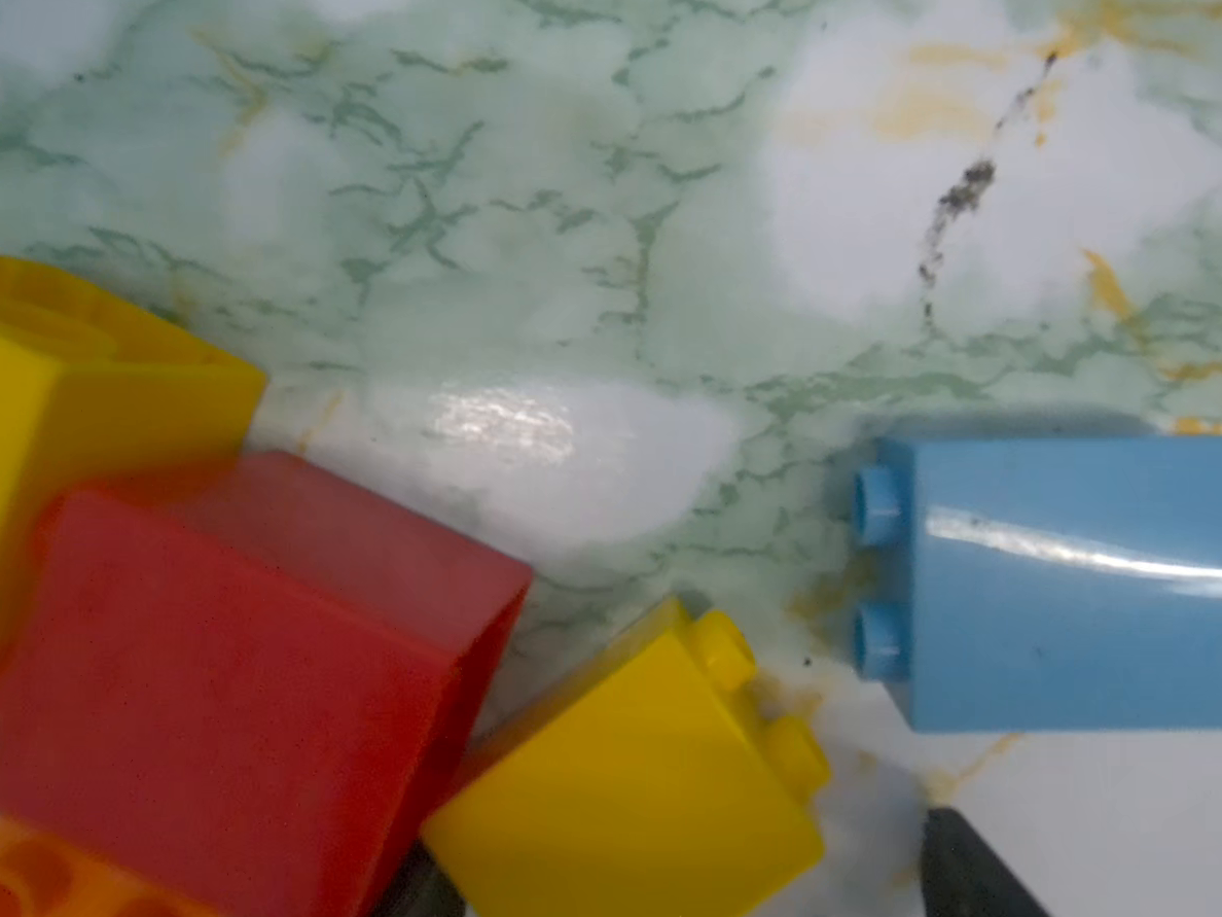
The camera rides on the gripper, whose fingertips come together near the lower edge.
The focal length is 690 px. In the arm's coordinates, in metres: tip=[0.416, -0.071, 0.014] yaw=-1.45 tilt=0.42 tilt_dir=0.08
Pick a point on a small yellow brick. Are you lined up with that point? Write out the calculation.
Small yellow brick: pixel (620, 824)
Where the gripper would land: (678, 847)
Error right in the image: about -0.006 m
Error up in the image: about 0.013 m
Image right, in the arm's axes = (cos(yaw), sin(yaw)) = (cos(-1.45), sin(-1.45)) = (0.121, -0.993)
Image up, in the arm's axes = (-sin(yaw), cos(yaw)) = (0.993, 0.121)
Move = error right * image right + error up * image up = -0.006 * (0.121, -0.993) + 0.013 * (0.993, 0.121) = (0.012, 0.008) m
Goal = tip + move = (0.416, -0.071) + (0.012, 0.008) = (0.428, -0.063) m
Distance to move = sqrt(0.012^2 + 0.008^2) = 0.014 m
Lined up (within 0.02 m)? 0.014 < 0.02, so yes
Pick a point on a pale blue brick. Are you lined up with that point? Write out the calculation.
Pale blue brick: pixel (1069, 583)
Where the gripper would land: (678, 847)
Error right in the image: about 0.044 m
Error up in the image: about 0.038 m
Image right, in the arm's axes = (cos(yaw), sin(yaw)) = (cos(-1.45), sin(-1.45)) = (0.121, -0.993)
Image up, in the arm's axes = (-sin(yaw), cos(yaw)) = (0.993, 0.121)
Move = error right * image right + error up * image up = 0.044 * (0.121, -0.993) + 0.038 * (0.993, 0.121) = (0.043, -0.039) m
Goal = tip + move = (0.416, -0.071) + (0.043, -0.039) = (0.459, -0.110) m
Distance to move = sqrt(0.043^2 + (-0.039)^2) = 0.058 m
Lined up (within 0.02 m)? 0.058 >= 0.02, so no
